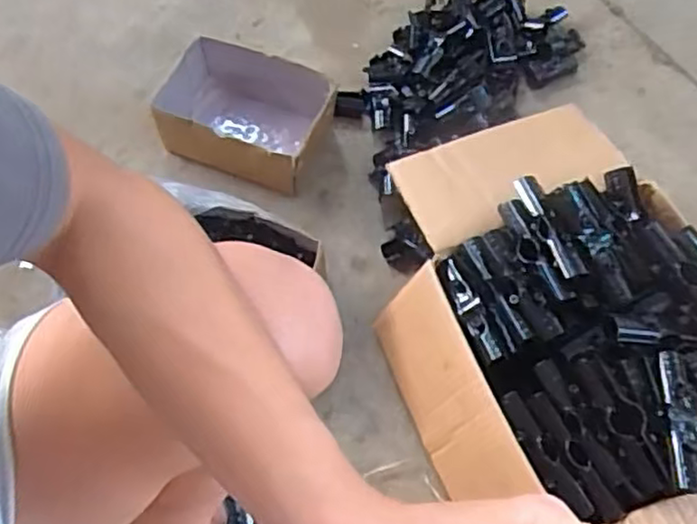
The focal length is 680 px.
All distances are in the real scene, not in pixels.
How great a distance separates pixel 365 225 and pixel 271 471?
65.0 cm

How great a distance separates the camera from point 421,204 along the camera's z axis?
78.9 cm

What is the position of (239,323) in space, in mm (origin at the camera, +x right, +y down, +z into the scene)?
(-51, 29, 320)

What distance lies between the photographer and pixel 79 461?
45.4 cm

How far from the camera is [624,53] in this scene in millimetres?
1073

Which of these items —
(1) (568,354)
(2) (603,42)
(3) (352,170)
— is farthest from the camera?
(2) (603,42)

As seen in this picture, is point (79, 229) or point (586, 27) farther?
point (586, 27)

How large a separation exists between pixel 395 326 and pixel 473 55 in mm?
438

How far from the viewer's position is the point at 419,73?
0.998 meters

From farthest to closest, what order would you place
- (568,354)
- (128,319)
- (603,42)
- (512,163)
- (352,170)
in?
(603,42), (352,170), (512,163), (568,354), (128,319)

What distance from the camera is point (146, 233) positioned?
34.3 cm

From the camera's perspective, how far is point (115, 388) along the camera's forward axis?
419 millimetres

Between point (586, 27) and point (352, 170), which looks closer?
point (352, 170)

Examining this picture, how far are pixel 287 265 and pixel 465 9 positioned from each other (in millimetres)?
759

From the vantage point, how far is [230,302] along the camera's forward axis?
1.058ft

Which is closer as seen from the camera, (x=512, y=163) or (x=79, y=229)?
(x=79, y=229)

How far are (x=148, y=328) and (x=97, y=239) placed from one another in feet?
0.186

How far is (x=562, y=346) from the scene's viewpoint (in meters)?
0.682

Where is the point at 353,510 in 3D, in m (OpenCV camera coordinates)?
(0.002, 0.098, 0.270)

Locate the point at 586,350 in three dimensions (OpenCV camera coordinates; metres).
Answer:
(0.237, 0.089, 0.682)

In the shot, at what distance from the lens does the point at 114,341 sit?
35.0cm

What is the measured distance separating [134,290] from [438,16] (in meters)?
0.841

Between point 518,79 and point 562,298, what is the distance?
1.423ft
